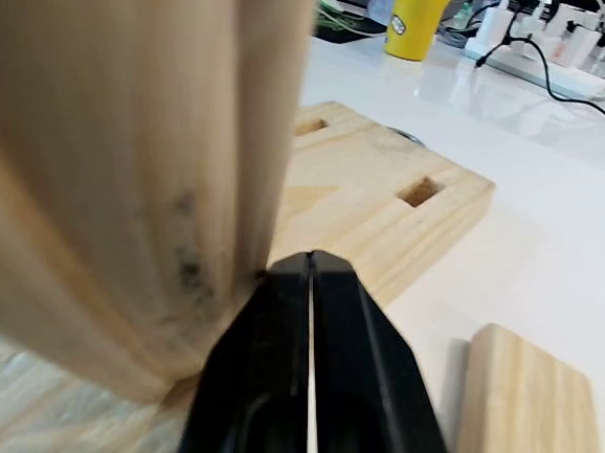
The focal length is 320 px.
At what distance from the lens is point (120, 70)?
0.06 meters

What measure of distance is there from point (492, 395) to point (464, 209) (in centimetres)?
10.0

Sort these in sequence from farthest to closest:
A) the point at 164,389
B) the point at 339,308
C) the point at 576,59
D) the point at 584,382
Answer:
the point at 576,59 > the point at 584,382 > the point at 164,389 > the point at 339,308

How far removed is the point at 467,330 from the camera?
0.15 metres

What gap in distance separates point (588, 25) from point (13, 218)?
0.76 m

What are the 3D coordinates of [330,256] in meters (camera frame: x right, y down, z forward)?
(0.008, 0.008, 0.087)

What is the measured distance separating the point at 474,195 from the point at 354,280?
0.14 metres

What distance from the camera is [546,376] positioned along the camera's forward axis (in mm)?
117

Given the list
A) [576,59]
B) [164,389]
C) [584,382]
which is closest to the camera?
[164,389]

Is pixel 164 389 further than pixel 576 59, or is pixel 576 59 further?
pixel 576 59

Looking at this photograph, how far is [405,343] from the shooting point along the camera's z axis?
0.207ft

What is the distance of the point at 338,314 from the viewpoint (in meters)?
0.07

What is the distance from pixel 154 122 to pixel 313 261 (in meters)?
0.05

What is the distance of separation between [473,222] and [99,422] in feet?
0.68

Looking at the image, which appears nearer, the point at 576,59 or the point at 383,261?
the point at 383,261

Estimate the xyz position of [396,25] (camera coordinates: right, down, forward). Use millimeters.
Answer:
(140, -300, 504)

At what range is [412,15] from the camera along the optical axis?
18.91 inches

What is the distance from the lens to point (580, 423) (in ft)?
0.35

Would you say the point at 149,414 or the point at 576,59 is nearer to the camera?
the point at 149,414

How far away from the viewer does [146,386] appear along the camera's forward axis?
3.42 inches

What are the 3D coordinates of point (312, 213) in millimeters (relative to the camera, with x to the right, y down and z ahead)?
(5, -6, 148)

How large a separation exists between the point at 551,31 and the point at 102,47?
0.72 metres

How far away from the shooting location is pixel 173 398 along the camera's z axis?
0.292 feet
